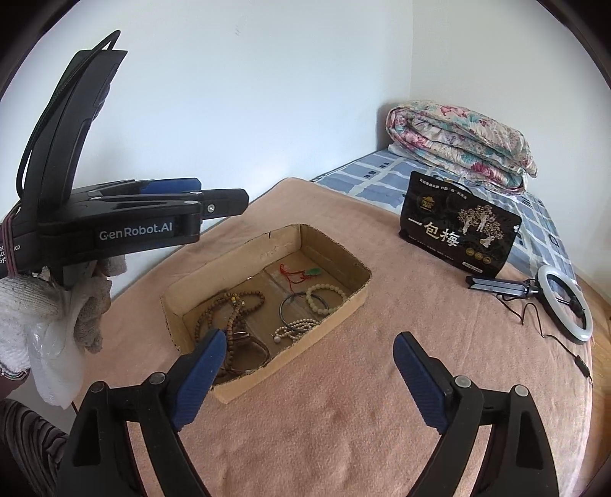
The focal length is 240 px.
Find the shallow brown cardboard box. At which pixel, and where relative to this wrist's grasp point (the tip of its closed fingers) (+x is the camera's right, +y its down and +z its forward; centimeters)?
(346, 302), offset (4.5, 0.7, 14.6)

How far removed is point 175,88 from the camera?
28.3 centimetres

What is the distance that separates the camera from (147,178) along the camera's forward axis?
1.105ft

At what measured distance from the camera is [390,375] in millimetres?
264

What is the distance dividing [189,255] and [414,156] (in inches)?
39.56

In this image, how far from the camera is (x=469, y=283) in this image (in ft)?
1.202

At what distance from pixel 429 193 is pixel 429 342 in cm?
26.8

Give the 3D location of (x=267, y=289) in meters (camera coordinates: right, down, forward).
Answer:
(-0.063, 0.037, 0.365)

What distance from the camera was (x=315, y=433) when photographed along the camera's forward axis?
214mm

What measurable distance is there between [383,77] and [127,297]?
123.8 cm

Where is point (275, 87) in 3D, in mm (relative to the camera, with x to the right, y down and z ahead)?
(-77, -435, 451)

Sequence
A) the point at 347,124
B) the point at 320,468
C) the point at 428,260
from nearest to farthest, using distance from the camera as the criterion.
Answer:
the point at 320,468, the point at 428,260, the point at 347,124

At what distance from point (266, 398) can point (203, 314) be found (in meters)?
0.150

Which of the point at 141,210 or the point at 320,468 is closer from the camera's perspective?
the point at 141,210

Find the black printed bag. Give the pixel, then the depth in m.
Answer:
(458, 226), 0.370 m

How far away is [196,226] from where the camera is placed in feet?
0.331

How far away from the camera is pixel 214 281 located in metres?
0.340

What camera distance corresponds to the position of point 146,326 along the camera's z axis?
30.9 cm
